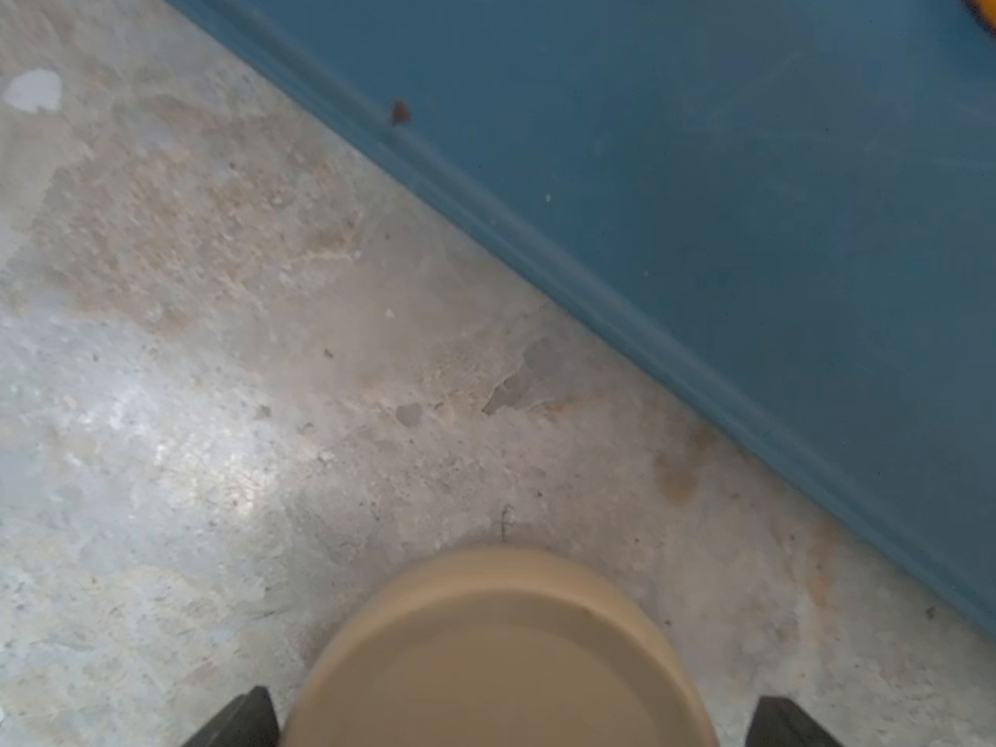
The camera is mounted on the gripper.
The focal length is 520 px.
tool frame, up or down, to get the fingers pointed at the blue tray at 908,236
Up.
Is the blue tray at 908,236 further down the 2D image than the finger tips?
Nope.
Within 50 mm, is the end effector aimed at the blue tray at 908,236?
Nope.
